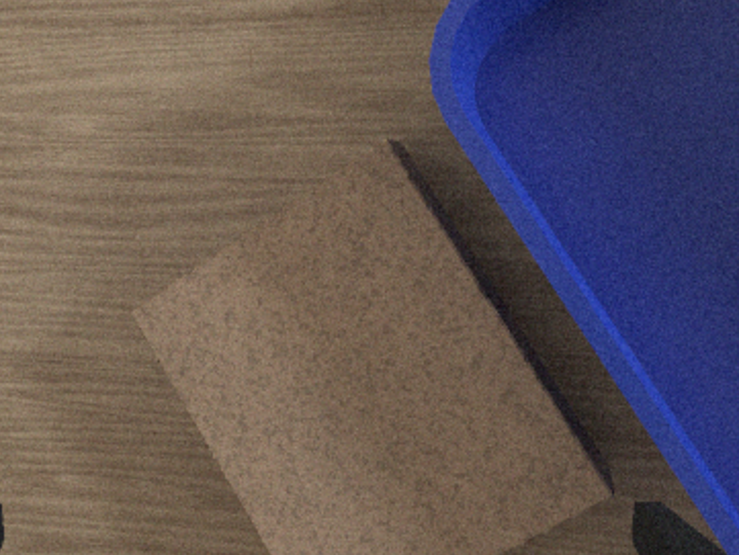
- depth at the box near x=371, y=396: 0.267 metres.
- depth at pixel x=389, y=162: 0.259 metres.
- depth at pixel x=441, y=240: 0.258 metres.
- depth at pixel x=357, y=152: 0.288 metres.
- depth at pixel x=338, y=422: 0.270 metres.
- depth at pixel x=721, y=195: 0.263 metres.
